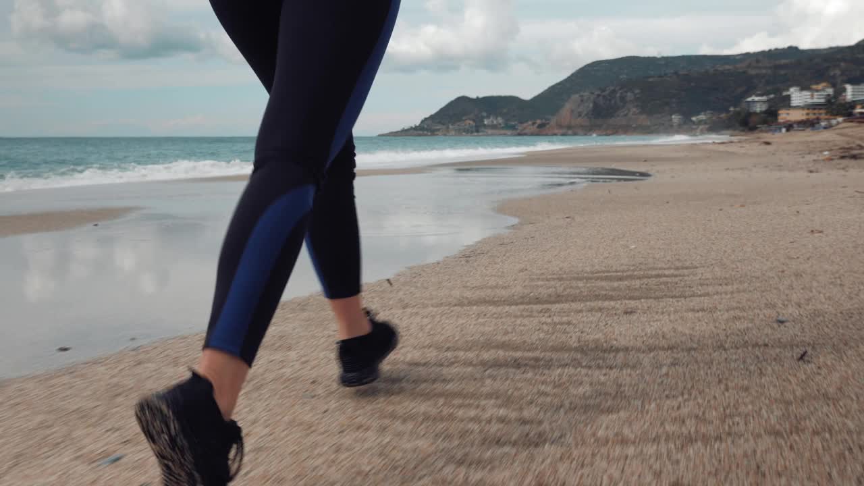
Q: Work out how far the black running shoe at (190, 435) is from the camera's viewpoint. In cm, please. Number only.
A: 146.2
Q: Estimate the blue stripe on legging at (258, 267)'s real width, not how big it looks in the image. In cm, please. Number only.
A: 5.8
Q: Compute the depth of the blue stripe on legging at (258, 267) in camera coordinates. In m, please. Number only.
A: 1.576
